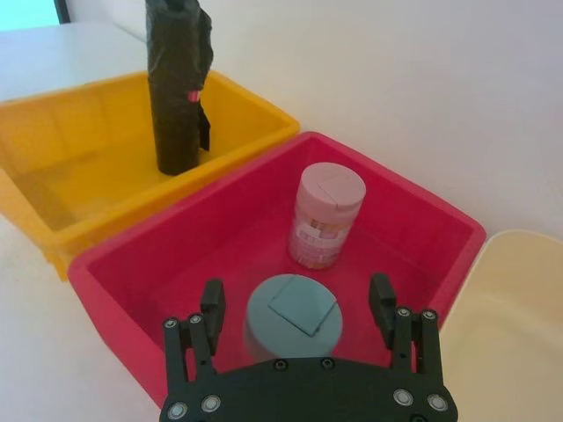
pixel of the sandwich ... not visible
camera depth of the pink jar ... 24.9 cm
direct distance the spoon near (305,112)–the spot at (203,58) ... not in view
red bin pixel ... (133,294)
